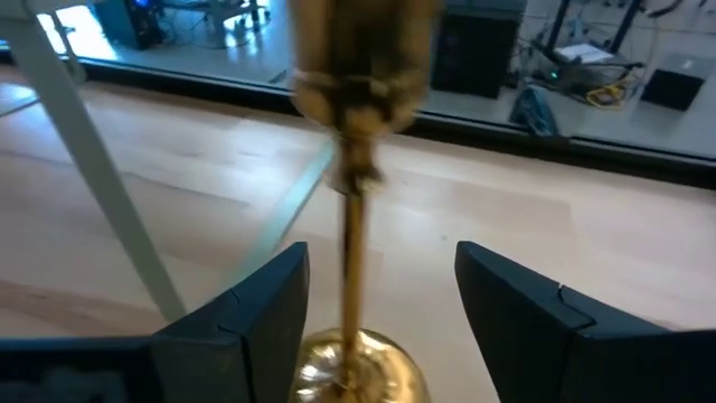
**How should the TCP move, along its own three axes, to reach the gold holder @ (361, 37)?
a) 1.0cm left / 6.0cm up / 2.6cm back b) 1.0cm left / 6.0cm down / 2.6cm back**
a) 1.0cm left / 6.0cm up / 2.6cm back

